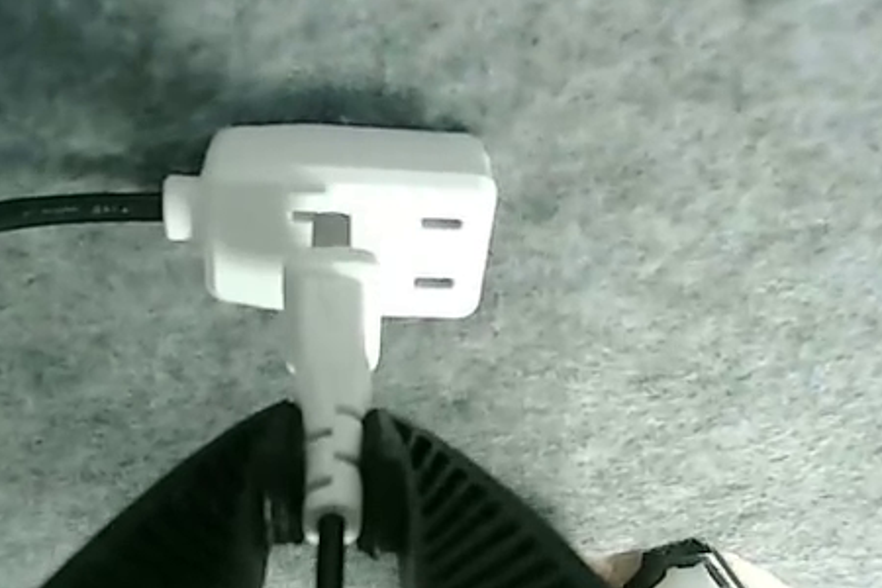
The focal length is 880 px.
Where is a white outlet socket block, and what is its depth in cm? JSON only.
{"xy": [416, 193], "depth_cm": 14.6}
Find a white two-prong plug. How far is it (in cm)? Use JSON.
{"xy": [343, 230], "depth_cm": 14.7}
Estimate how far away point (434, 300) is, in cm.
16.0
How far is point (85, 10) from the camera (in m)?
0.141
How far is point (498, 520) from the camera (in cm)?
10.4
